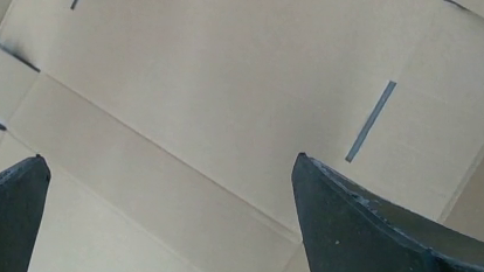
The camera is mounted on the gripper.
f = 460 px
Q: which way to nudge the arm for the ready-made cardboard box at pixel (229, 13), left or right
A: Right.
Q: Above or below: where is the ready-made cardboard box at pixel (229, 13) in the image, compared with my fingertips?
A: Above.
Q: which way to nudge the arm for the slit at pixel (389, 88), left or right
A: Right.
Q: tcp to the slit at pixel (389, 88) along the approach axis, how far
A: Roughly 119 millimeters.
